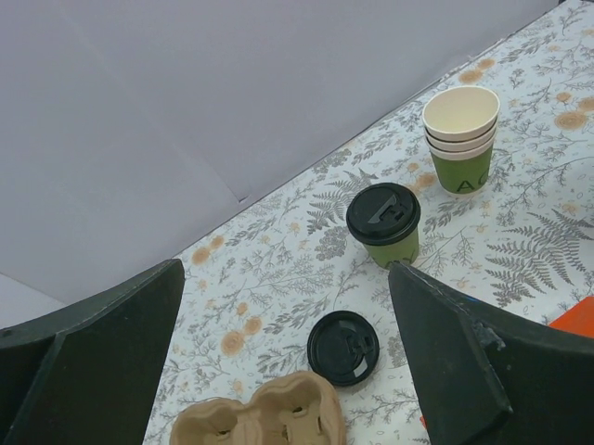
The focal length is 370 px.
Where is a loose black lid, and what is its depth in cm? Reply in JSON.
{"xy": [343, 348], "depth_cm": 46.7}
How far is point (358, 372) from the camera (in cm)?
44.7
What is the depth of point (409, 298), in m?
0.127
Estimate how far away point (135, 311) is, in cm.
10.5
